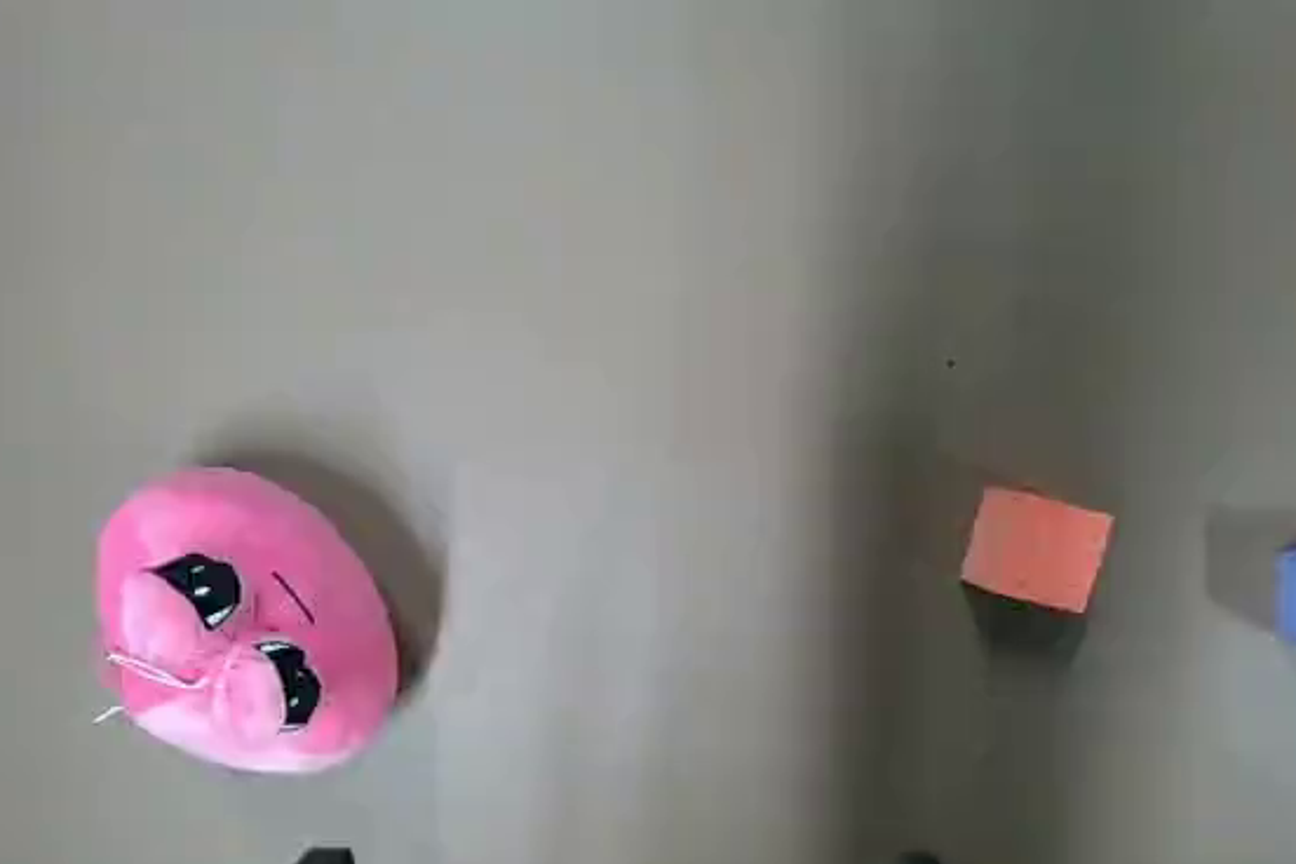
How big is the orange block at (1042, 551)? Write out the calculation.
Physical size ~ 7.8 cm
Edge pixels: (972, 532), (1099, 567)
Size in the image = sqrt((1099 - 972)**2 + (567 - 532)**2) = 132 px
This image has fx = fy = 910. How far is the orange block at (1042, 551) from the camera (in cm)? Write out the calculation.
Distance = focal length * physical size / size in the image = 910 * 7.8 / 132 = 53.8 cm
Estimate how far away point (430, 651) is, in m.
0.616
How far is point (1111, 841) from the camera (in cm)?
64.1
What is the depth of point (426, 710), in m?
0.622
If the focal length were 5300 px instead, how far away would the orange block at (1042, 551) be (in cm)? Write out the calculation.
Distance = focal length * physical size / size in the image = 5300 * 7.8 / 132 = 313.2 cm
